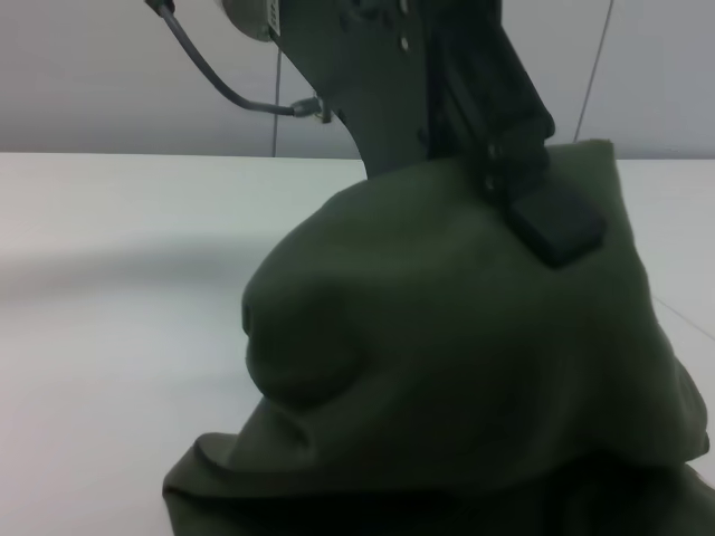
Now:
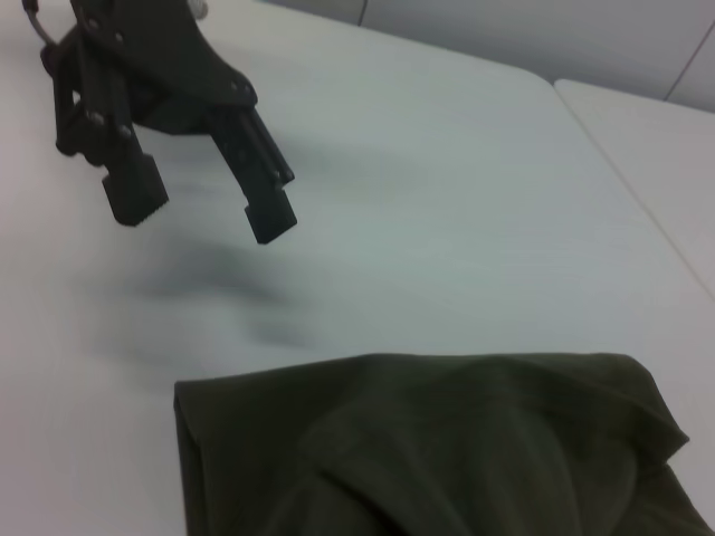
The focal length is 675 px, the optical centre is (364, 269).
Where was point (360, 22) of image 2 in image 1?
[274, 157]
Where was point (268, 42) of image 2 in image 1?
[190, 187]
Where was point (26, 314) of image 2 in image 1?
out of view
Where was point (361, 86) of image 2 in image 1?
[286, 204]
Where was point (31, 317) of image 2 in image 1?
out of view
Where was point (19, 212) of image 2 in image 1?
out of view
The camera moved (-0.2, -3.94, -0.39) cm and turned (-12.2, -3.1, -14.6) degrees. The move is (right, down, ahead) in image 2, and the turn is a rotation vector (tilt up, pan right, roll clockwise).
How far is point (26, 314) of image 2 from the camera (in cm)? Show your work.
Same point in image 1: out of view, so can't triangulate
Depth by eye: about 31.4 cm
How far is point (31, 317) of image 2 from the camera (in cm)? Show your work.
Same point in image 1: out of view, so can't triangulate
Depth by eye: about 31.4 cm
